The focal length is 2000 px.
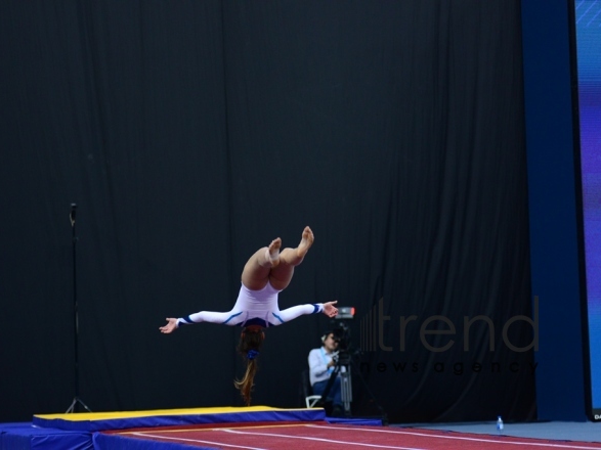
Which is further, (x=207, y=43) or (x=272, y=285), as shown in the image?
(x=207, y=43)

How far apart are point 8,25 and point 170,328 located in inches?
206

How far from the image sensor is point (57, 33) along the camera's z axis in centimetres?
1756

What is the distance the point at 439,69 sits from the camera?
20010 mm

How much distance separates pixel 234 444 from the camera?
410 inches

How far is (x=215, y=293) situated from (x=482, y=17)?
4303 millimetres

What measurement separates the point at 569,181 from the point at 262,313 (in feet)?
17.6

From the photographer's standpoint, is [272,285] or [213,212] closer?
[272,285]

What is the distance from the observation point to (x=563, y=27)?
18.4 m

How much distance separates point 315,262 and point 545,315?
2.28 metres

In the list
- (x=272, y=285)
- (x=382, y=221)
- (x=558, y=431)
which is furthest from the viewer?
(x=382, y=221)

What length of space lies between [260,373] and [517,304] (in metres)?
3.04

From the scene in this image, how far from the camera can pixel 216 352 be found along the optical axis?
1813 centimetres

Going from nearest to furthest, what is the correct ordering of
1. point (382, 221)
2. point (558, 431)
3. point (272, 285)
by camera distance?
1. point (272, 285)
2. point (558, 431)
3. point (382, 221)

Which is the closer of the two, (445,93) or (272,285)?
(272,285)

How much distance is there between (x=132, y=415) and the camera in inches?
520

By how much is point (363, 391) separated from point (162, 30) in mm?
3883

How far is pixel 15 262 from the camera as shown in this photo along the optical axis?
1700 centimetres

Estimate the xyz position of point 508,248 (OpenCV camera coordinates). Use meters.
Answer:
(2.09, 0.23, 20.05)

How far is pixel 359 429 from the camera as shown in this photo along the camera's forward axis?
42.1 feet

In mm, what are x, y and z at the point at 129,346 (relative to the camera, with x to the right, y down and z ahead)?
(-1501, 1065, 17554)

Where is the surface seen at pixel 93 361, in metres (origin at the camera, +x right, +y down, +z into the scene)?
(-1.79, 1.18, 17.29)

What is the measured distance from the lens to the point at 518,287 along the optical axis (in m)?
20.1
